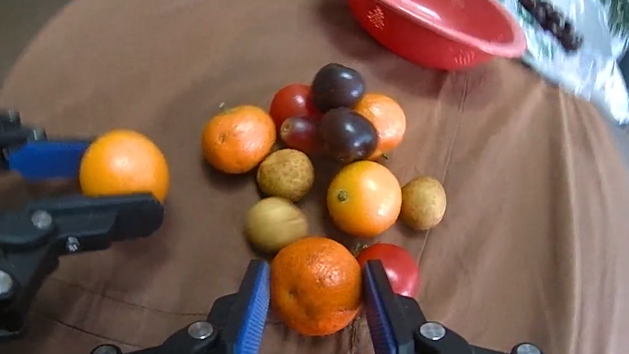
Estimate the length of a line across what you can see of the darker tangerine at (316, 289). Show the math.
Real size ≈ 3.9 cm
Opposite edges: (316, 236), (316, 337)
Size in the image = 337 - 236 = 101 px
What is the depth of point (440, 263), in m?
0.171
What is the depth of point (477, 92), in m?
0.268
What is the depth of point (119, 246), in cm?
14.0
